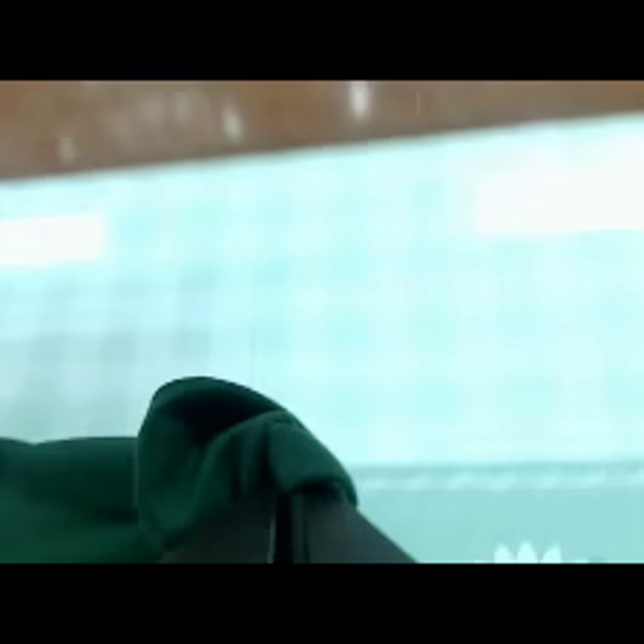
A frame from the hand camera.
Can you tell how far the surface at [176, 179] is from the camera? 79 centimeters
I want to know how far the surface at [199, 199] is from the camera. 77 centimeters
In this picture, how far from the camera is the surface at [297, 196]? 75 centimeters
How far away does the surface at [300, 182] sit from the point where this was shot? 75 centimeters
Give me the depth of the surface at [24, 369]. 72 centimeters
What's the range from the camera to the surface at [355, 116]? 75 centimeters
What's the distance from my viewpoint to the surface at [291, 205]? 74 centimeters
